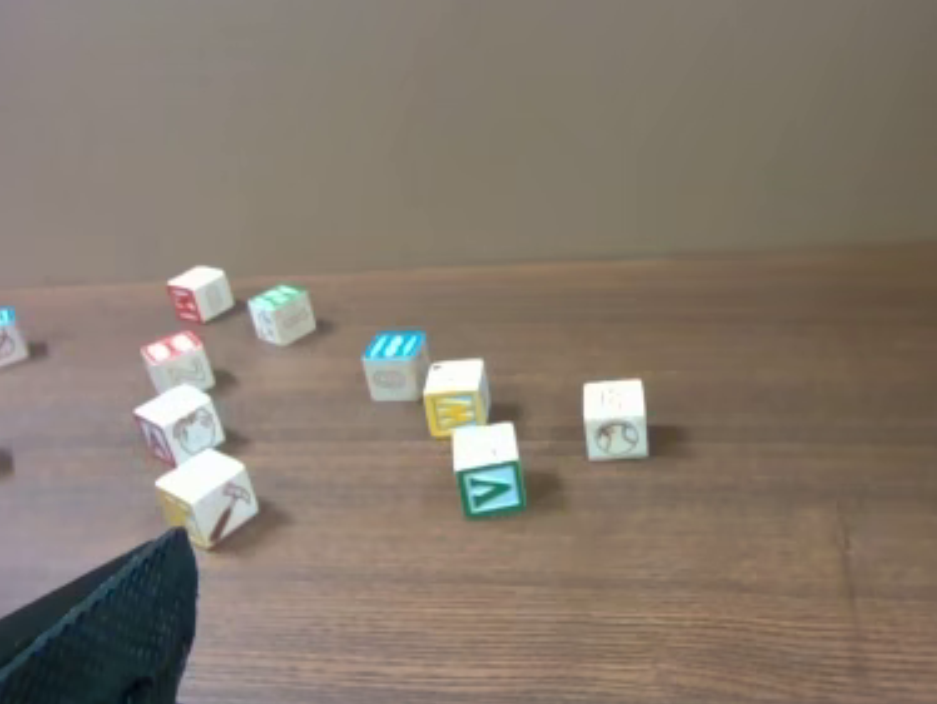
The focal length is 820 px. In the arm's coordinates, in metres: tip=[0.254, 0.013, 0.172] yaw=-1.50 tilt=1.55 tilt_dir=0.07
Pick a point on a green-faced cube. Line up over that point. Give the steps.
Green-faced cube: pixel (487, 469)
Spot straight below the gripper: below the image
Offset right in the image ≈ -0.060 m
Offset up in the image ≈ 0.226 m
Image right, in the arm's axes = (cos(yaw), sin(yaw)) = (cos(-1.50), sin(-1.50)) = (0.071, -0.997)
Image up, in the arm's axes = (-sin(yaw), cos(yaw)) = (0.997, 0.071)
Move = offset right × image right + offset up × image up = -0.060 × (0.071, -0.997) + 0.226 × (0.997, 0.071) = (0.221, 0.076) m
New position = tip + move = (0.254, 0.013) + (0.221, 0.076) = (0.475, 0.089) m
Length of the move = √(0.221² + 0.076²) = 0.234 m
Lined up to begin with (within 0.02 m)? 0.234 ≥ 0.02, so no
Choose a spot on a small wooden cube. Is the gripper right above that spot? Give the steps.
Small wooden cube: pixel (204, 489)
Spot straight below the gripper: below the image
Offset right in the image ≈ -0.189 m
Offset up in the image ≈ 0.220 m
Image right, in the arm's axes = (cos(yaw), sin(yaw)) = (cos(-1.50), sin(-1.50)) = (0.071, -0.997)
Image up, in the arm's axes = (-sin(yaw), cos(yaw)) = (0.997, 0.071)
Move = offset right × image right + offset up × image up = -0.189 × (0.071, -0.997) + 0.220 × (0.997, 0.071) = (0.206, 0.204) m
New position = tip + move = (0.254, 0.013) + (0.206, 0.204) = (0.460, 0.217) m
Length of the move = √(0.206² + 0.204²) = 0.290 m
Lined up (within 0.02 m)? 0.290 ≥ 0.02, so no
